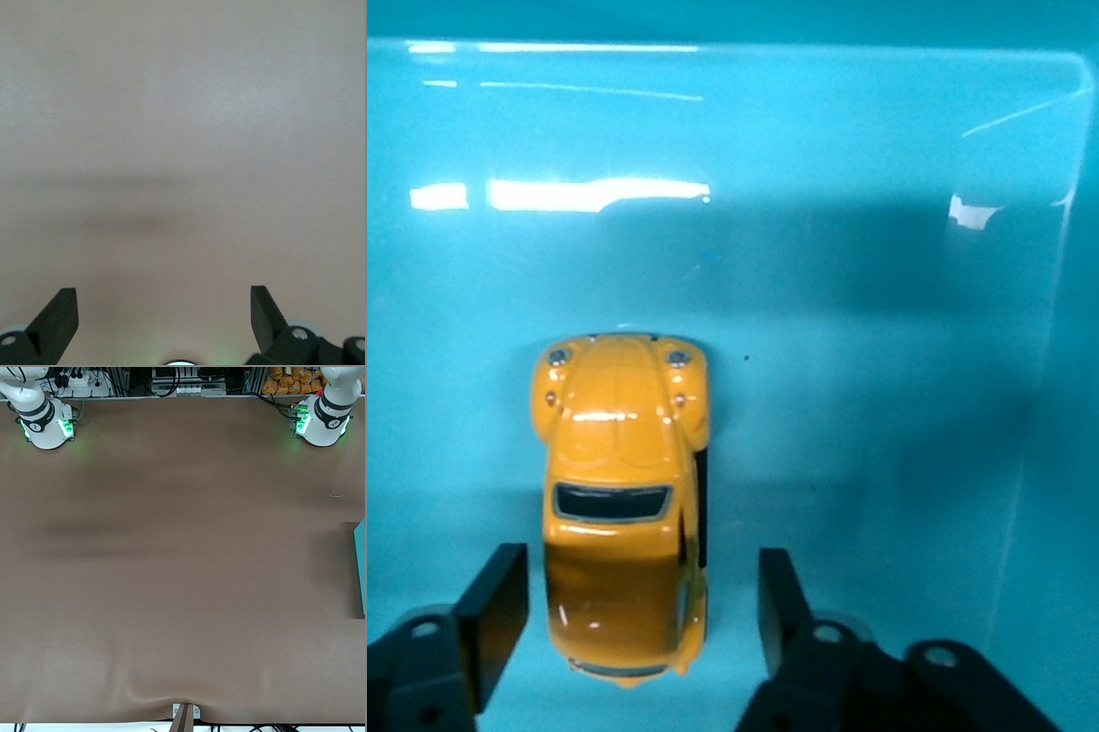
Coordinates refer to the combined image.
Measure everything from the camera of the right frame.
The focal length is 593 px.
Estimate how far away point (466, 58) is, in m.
0.15
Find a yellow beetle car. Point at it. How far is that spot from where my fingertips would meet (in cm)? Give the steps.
Where the fingertips would meet: pixel (642, 596), depth: about 16.4 cm
Yellow beetle car: pixel (625, 511), depth: about 14.4 cm
Ahead = object depth - fingertip depth = 14.4 - 16.4 = -2.0 cm
Right of the fingertips: about -0.3 cm
Down from the fingertips: about -2.8 cm
Straight-line distance = sqrt(ahead^2 + right^2 + down^2) = sqrt((-2.0)^2 + (-0.3)^2 + (-2.8)^2) = 3.5 cm
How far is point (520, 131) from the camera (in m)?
0.16
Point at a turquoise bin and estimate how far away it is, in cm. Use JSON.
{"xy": [874, 305], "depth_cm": 16.6}
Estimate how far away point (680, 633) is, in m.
0.15
